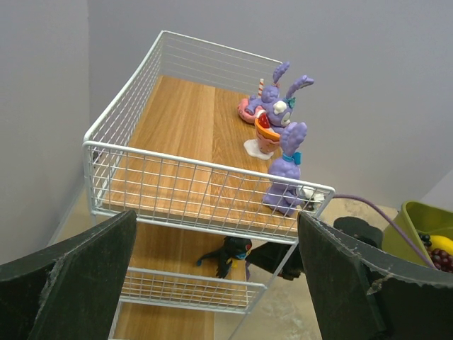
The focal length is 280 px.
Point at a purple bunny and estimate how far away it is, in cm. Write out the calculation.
Location: (279, 109)
Endpoints: (269, 121), (303, 75)
Size in pixels = sqrt((303 - 269)**2 + (121 - 75)**2) = 57 px
True size ~ 5.9 cm
Depth = focal length * true size / size in pixels = 280 * 5.9 / 57 = 29.0 cm
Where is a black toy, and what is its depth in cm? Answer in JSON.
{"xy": [236, 248], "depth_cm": 38.1}
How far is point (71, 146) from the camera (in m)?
0.69
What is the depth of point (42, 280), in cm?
7.3
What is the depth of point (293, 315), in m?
0.65
